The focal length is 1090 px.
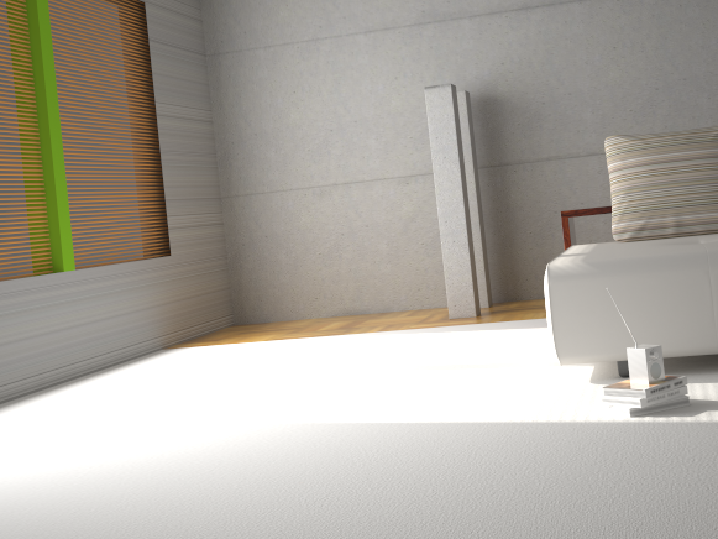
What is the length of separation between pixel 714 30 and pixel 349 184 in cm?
314

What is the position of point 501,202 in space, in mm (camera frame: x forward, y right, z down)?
(8698, 1139, -540)

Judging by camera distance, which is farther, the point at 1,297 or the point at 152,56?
the point at 152,56

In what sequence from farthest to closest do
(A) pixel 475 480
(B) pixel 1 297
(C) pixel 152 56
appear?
(C) pixel 152 56 → (B) pixel 1 297 → (A) pixel 475 480

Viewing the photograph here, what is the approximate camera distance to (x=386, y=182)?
8938mm

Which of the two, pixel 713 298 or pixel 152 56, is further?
pixel 152 56

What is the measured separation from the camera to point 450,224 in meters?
7.86

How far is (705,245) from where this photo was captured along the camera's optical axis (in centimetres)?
483

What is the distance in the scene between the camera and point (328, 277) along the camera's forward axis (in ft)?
30.0

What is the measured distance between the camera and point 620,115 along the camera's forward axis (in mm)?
8399

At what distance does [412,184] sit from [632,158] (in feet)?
10.2

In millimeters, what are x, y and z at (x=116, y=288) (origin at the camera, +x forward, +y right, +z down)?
(7471, -1633, 124)

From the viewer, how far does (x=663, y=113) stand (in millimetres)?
8309

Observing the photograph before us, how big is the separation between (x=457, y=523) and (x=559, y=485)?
40 centimetres

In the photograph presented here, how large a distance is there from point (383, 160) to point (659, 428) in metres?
5.50

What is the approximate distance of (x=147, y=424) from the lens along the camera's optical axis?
16.1 feet

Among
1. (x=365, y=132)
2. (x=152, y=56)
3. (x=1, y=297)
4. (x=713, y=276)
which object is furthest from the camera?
(x=365, y=132)

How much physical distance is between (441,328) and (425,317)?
87 cm

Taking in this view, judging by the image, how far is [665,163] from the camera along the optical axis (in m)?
5.86

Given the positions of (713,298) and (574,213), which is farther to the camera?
(574,213)

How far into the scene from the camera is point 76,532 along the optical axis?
128 inches

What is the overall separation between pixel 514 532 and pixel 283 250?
21.7 ft

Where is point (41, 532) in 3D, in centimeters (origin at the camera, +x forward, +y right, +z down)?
(329, -92, 76)
